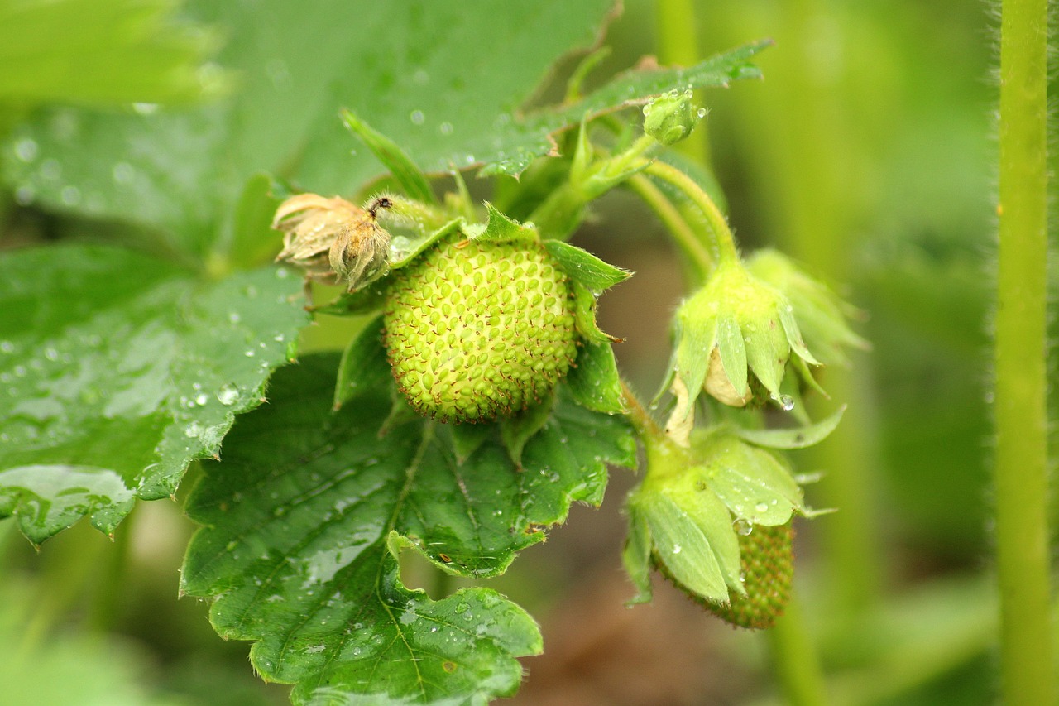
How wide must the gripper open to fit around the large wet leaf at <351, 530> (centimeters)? About 3.9 centimeters
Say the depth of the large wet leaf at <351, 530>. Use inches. About 5.1 inches
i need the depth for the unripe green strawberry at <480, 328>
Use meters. About 0.121 meters
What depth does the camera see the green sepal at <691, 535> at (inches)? About 5.0 inches
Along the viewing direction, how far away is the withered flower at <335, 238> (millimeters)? About 124 millimeters
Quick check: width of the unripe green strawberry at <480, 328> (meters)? About 0.016 meters
